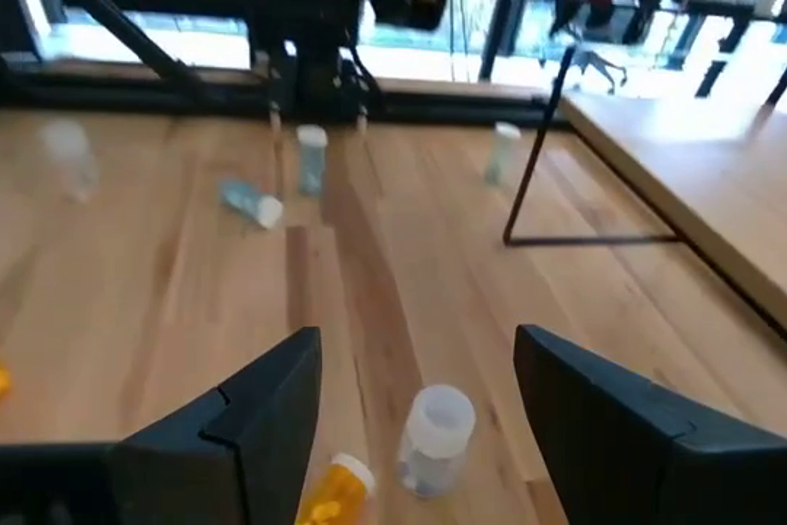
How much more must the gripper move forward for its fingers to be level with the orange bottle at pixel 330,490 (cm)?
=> 8.9 centimetres.
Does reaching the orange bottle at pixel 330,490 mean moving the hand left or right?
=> Left.
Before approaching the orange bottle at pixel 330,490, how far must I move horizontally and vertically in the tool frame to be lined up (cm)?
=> 3.7 centimetres left, then 13.8 centimetres down.
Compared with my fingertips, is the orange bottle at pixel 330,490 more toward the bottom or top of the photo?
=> Bottom.
